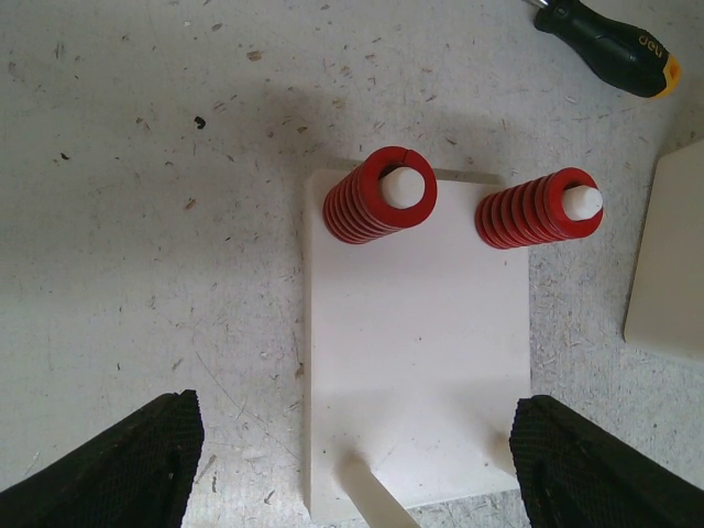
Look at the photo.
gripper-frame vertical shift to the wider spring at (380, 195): up by 0.03 m
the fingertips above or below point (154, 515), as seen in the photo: above
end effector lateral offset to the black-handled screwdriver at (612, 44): right by 0.15 m
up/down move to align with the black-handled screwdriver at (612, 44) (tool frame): up by 0.08 m
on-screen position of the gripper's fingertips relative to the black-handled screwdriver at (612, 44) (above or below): below
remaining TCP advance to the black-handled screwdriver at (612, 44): 0.21 m
